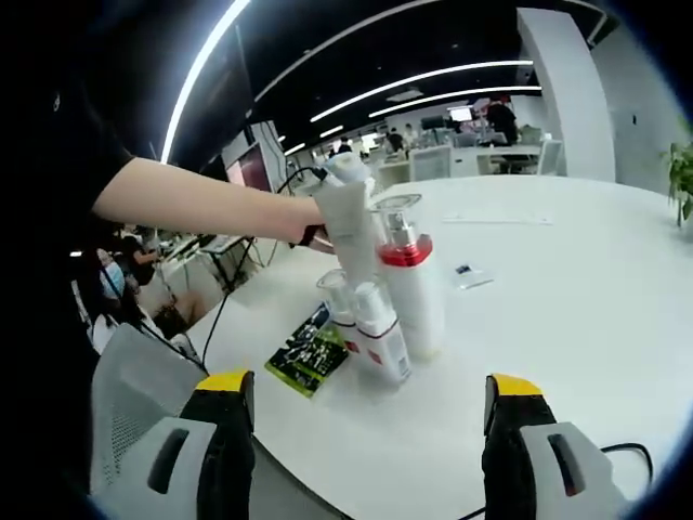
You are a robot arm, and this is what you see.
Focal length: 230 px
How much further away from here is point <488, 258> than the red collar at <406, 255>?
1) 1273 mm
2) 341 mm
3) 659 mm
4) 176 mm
4
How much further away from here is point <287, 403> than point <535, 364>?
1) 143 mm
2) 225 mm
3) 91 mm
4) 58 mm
4
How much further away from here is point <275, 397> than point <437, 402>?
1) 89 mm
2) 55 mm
2
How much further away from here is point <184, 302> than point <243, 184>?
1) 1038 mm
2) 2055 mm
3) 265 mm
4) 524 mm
4
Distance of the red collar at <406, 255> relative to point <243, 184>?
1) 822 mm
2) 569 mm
1
